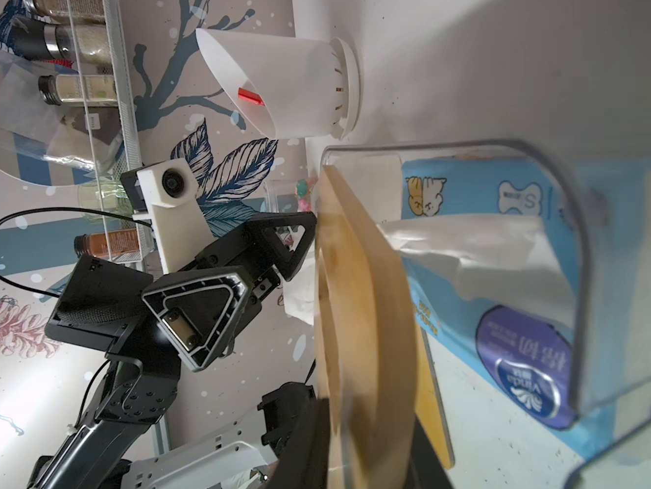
Question: What's the distance between the tissue paper seen at (518, 343) and the surface at (185, 236)? No need to be exact.
Answer: about 0.25 metres

Question: Camera distance of the tissue paper seen at (518, 343)? No need to be exact.
Answer: about 0.13 metres

Question: Can you tell how far the surface at (25, 273) is from the camera? No need to be exact.
Answer: about 0.70 metres

Question: Find the distance between the surface at (160, 59) and the camera. No need to be exact.
Answer: about 0.68 metres

